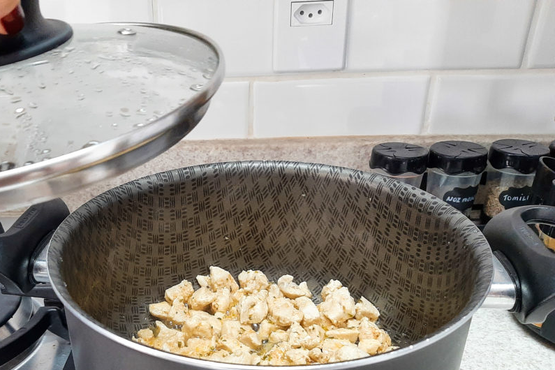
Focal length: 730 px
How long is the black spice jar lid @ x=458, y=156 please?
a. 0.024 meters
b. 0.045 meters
b
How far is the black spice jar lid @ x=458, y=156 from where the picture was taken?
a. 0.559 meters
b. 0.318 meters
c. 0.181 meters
a
